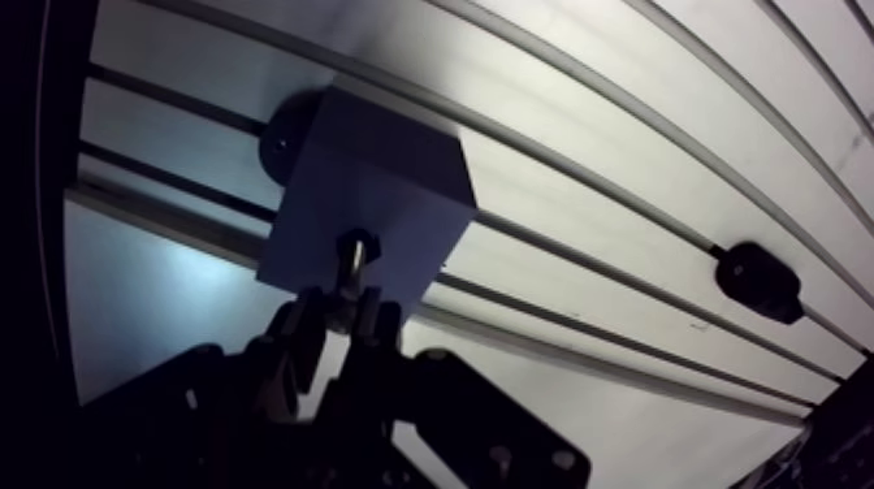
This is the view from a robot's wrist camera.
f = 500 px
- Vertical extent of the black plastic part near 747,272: 3.7cm
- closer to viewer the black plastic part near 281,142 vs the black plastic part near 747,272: the black plastic part near 281,142
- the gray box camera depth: 19.1cm
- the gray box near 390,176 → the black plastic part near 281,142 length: 8.1cm
